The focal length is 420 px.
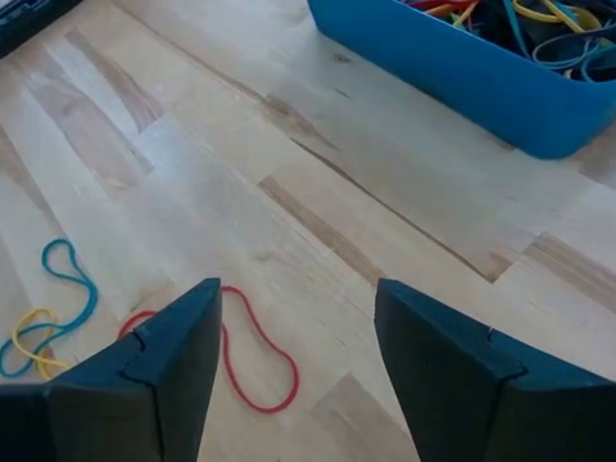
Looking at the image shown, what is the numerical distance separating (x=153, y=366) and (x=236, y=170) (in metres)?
0.258

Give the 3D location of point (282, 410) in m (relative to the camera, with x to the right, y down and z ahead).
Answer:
(-0.014, 0.094, 0.219)

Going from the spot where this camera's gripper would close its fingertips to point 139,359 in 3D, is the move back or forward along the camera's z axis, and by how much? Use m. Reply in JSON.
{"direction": "back", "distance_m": 0.048}

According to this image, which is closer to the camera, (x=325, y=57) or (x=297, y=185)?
(x=297, y=185)

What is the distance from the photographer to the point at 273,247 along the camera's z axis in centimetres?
27.0

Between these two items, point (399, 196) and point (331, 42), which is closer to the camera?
point (399, 196)

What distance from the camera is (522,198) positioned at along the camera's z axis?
0.255 metres

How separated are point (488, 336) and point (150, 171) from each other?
30.1 centimetres

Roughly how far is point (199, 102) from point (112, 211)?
0.121 meters

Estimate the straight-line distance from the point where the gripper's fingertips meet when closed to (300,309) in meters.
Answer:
0.139

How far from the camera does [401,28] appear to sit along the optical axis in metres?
0.274

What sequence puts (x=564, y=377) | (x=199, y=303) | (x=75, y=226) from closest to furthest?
(x=564, y=377)
(x=199, y=303)
(x=75, y=226)

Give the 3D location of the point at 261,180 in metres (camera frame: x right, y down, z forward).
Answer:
(-0.034, -0.036, 0.299)

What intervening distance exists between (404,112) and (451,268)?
0.405 ft

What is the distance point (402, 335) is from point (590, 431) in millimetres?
44

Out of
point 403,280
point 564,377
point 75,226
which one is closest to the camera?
point 564,377

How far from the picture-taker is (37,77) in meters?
0.433

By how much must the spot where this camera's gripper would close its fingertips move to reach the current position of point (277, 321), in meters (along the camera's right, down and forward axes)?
(-0.017, 0.035, 0.134)

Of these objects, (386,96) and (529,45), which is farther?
(386,96)

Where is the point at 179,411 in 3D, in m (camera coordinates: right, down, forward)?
(-0.022, 0.030, 0.068)

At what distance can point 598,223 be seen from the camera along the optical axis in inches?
9.44

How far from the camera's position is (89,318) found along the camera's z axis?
0.268 meters

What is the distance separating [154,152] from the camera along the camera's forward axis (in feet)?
1.101

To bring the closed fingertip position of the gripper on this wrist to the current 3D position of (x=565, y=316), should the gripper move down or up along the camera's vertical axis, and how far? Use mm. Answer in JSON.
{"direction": "down", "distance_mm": 24}

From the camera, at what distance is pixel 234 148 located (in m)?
0.319

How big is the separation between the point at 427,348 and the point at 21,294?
31.3 cm

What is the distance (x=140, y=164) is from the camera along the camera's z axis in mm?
331
